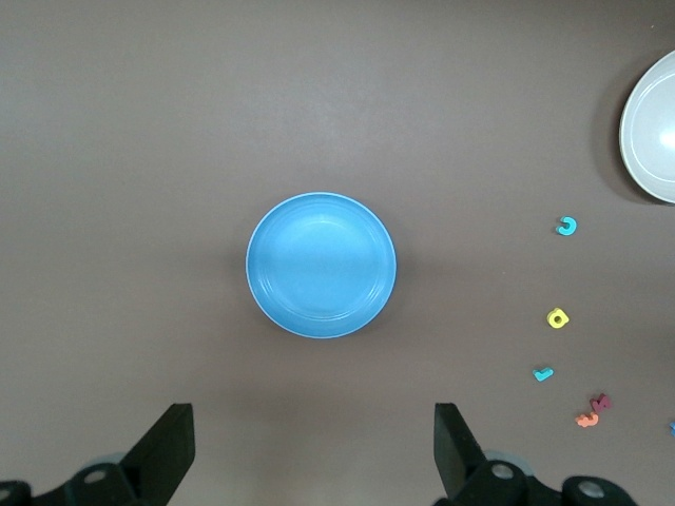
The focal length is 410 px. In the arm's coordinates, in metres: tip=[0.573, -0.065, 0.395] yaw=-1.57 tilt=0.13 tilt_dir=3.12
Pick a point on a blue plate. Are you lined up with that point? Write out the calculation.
Blue plate: pixel (320, 255)
Going straight down, the gripper lands at: (333, 239)
Offset right in the image ≈ -0.019 m
Offset up in the image ≈ -0.022 m
Image right, in the arm's axes = (cos(yaw), sin(yaw)) = (cos(-1.57), sin(-1.57)) = (0.001, -1.000)
Image up, in the arm's axes = (-sin(yaw), cos(yaw)) = (1.000, 0.001)
Move = offset right × image right + offset up × image up = -0.019 × (0.001, -1.000) + (-0.022) × (1.000, 0.001) = (-0.022, 0.019) m
Goal = tip + move = (0.573, -0.065) + (-0.022, 0.019) = (0.551, -0.046) m
Distance to move = √((-0.022)² + 0.019²) = 0.029 m
Lined up (within 0.02 m)? 0.029 ≥ 0.02, so no
